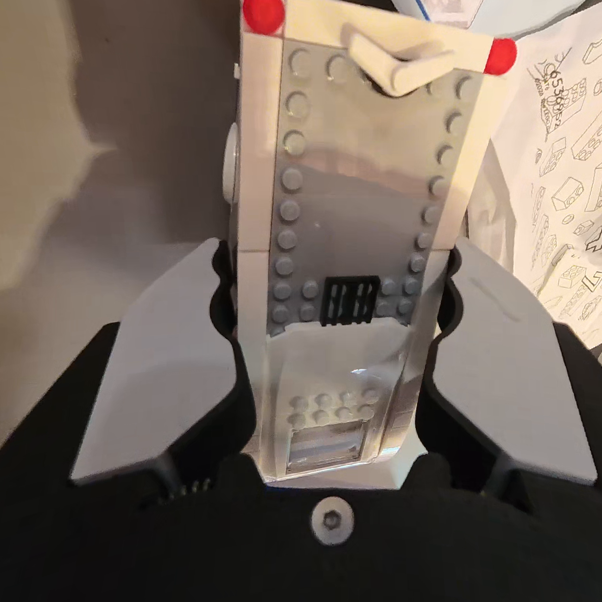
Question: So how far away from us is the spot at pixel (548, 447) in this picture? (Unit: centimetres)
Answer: The spot at pixel (548, 447) appears at a camera distance of 6.1 cm.

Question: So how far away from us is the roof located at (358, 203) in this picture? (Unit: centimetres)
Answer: The roof located at (358, 203) appears at a camera distance of 9.4 cm.

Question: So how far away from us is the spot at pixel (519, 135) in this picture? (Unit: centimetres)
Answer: The spot at pixel (519, 135) appears at a camera distance of 14.4 cm.

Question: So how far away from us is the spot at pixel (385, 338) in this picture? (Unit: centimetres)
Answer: The spot at pixel (385, 338) appears at a camera distance of 12.0 cm.

